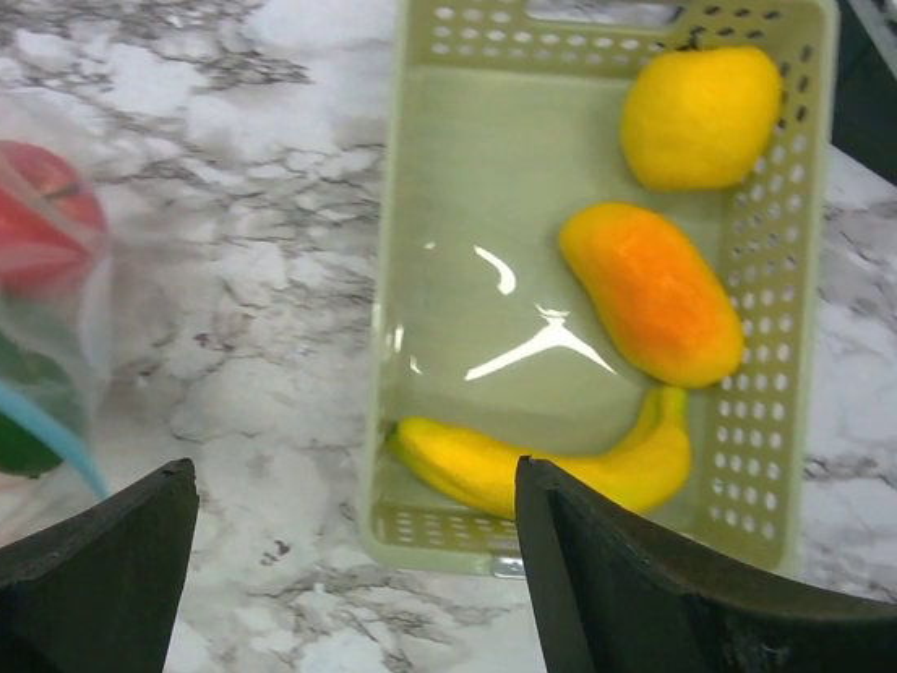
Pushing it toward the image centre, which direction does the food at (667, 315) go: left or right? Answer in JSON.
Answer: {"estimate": "left"}
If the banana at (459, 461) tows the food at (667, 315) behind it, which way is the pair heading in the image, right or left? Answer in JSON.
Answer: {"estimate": "left"}
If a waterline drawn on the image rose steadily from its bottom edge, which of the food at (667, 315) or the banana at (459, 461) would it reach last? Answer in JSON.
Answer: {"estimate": "the food"}
